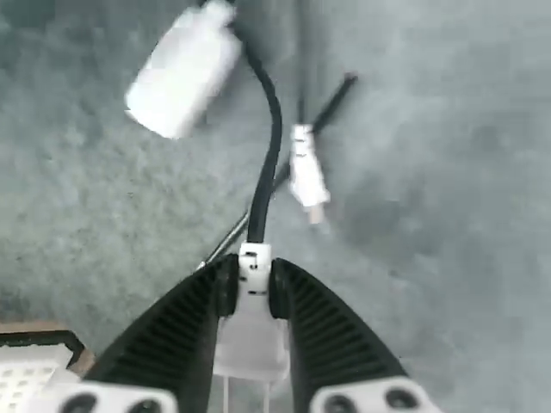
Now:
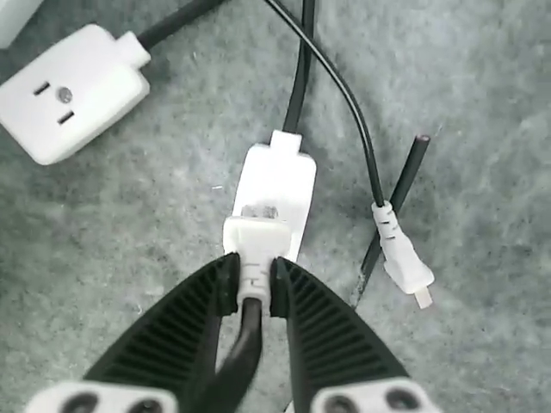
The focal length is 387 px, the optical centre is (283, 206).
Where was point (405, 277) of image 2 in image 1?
[304, 189]
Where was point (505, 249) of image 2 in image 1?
[387, 201]
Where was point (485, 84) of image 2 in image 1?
[411, 58]
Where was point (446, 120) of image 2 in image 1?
[373, 76]
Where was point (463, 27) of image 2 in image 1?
[408, 3]
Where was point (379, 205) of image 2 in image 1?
[301, 122]
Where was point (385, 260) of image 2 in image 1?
[292, 179]
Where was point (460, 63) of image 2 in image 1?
[397, 32]
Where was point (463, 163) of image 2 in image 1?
[376, 117]
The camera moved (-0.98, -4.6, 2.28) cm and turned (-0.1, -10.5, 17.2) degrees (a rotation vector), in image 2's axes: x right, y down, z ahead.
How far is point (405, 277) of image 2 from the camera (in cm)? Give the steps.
In image 1: (304, 189)
Lens distortion: small
With the camera's turn undone = (304, 189) rotated by (0.1, 10.5, -17.2) degrees = (369, 172)
Parallax in y = 172 - 277 = -105 px
Pixels from centre = 172 - 206 = -34 px
Depth = (focal length * move down - pixels from centre * move ahead) / parallax = (387 * (-4.6) - (-34) * 2.28) / (-105) = (-1780.2 - (-77.52)) / (-105) = -1702.68 / (-105) = 16.2 cm
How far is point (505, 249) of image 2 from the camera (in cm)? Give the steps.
In image 1: (387, 201)
Lens distortion: small
With the camera's turn undone = (387, 201) rotated by (0.1, 10.5, -17.2) degrees = (460, 156)
Parallax in y = 156 - 249 = -93 px
Pixels from centre = 156 - 206 = -50 px
Depth = (focal length * move down - pixels from centre * move ahead) / parallax = (387 * (-4.6) - (-50) * 2.28) / (-93) = (-1780.2 - (-114)) / (-93) = -1666.2 / (-93) = 17.9 cm
